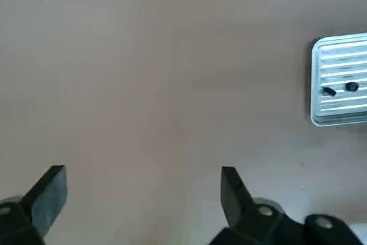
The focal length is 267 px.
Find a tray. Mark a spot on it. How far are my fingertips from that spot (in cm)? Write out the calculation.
Where the fingertips would meet: pixel (145, 170), depth ~ 15.6 cm
Tray: pixel (346, 78), depth ~ 57.6 cm
Ahead = object depth - fingertip depth = 57.6 - 15.6 = 42.0 cm
Right of the fingertips ~ 41.7 cm
Down from the fingertips ~ -6.1 cm
Total distance = sqrt(ahead**2 + right**2 + down**2) = sqrt(42.0**2 + 41.7**2 + (-6.1)**2) = 59.5 cm
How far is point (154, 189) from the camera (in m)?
0.646
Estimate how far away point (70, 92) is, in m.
0.590
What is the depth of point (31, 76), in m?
0.582
